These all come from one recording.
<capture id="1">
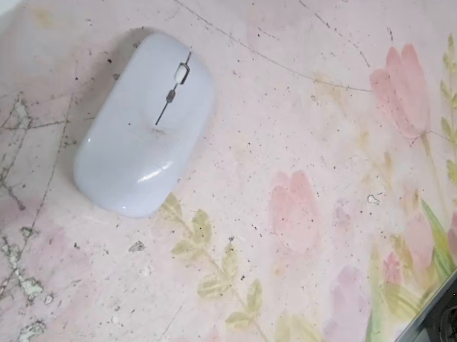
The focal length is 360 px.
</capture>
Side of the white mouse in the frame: left.
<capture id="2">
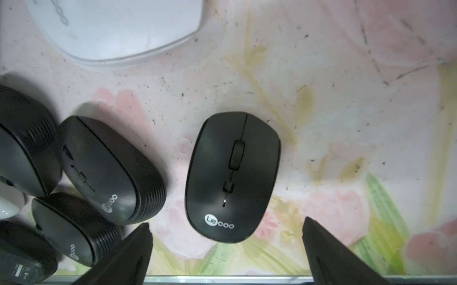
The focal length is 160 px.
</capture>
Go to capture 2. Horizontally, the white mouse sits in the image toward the left.
